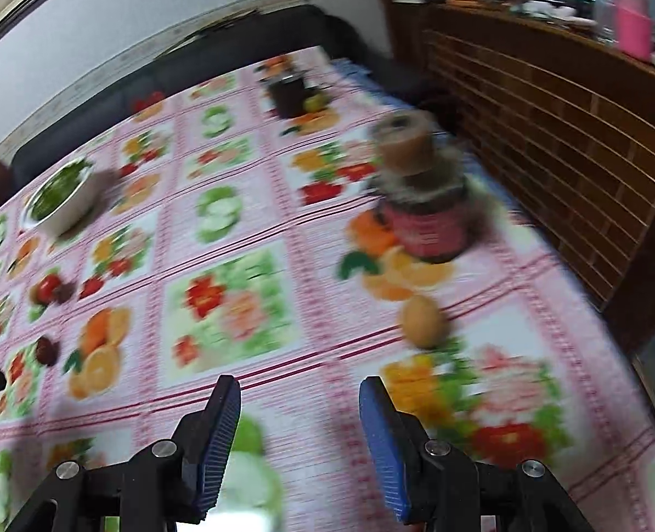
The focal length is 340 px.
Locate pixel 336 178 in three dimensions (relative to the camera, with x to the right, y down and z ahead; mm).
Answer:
(9, -78, 294)

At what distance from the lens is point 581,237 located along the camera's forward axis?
66.9 cm

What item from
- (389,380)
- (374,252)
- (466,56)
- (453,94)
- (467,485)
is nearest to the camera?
(467,485)

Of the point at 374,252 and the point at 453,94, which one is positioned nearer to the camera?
the point at 374,252

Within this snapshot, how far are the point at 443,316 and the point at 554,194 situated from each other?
2.646 ft

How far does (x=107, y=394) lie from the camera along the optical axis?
191 mm

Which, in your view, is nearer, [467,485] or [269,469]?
[467,485]

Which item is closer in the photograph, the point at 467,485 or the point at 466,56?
the point at 467,485

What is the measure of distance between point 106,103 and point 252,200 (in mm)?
1444

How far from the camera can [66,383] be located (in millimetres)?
204

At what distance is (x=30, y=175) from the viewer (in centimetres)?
116.6

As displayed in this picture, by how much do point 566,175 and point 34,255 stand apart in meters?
1.081

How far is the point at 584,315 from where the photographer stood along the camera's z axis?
0.487 feet

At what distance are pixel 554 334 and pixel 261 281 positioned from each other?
191 mm

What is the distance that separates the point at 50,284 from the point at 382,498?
1.172 feet

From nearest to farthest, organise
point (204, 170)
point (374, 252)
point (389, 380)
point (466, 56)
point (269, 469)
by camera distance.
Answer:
point (269, 469)
point (389, 380)
point (374, 252)
point (204, 170)
point (466, 56)

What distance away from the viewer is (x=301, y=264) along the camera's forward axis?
236 mm

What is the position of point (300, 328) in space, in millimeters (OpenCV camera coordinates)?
(-16, 37, 200)

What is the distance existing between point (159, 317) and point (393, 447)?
21.4 cm

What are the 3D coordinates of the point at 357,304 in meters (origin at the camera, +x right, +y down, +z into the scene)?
(0.018, 0.023, 0.203)

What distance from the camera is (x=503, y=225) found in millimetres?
203

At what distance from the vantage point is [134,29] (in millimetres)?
1161

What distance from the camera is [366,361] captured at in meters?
0.174
